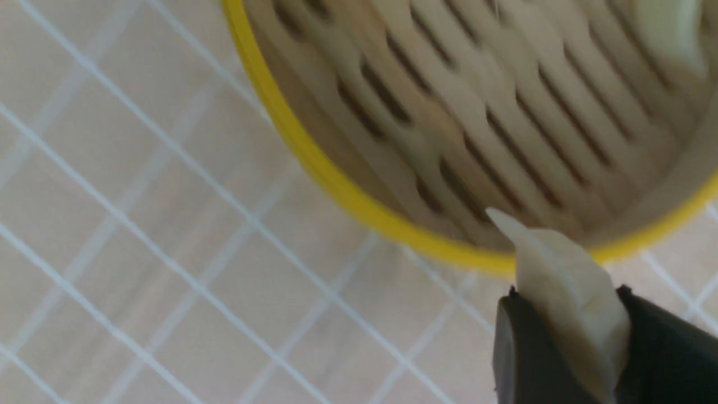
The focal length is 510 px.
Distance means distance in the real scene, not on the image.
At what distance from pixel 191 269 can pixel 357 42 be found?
12.9 cm

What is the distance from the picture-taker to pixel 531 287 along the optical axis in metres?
0.11

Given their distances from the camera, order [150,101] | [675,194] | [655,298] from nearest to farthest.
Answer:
[675,194], [150,101], [655,298]

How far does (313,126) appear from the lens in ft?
0.69

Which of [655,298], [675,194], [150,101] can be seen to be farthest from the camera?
[655,298]

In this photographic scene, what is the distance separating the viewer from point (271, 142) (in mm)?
239

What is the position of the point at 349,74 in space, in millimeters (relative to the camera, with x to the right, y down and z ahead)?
(-8, -57, 212)

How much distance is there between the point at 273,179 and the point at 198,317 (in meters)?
0.07

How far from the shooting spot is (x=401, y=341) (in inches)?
9.82

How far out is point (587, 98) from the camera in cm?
21.7

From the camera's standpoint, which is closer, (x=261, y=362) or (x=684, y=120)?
(x=684, y=120)

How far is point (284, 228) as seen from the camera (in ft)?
0.80

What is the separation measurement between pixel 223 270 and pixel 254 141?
2.47 inches

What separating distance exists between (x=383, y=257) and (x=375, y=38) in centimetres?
10.0

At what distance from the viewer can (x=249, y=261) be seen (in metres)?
0.24

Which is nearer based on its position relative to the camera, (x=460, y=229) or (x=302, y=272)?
(x=460, y=229)

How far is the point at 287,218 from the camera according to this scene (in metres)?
0.24

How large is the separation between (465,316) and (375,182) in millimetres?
87

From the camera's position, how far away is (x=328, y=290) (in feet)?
0.81

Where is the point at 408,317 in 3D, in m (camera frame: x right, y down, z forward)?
(0.019, 0.052, 0.249)

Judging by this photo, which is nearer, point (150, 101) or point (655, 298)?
point (150, 101)

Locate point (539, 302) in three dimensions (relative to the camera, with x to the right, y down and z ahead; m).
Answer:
(0.035, 0.019, 0.105)

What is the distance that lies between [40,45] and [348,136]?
0.480 ft
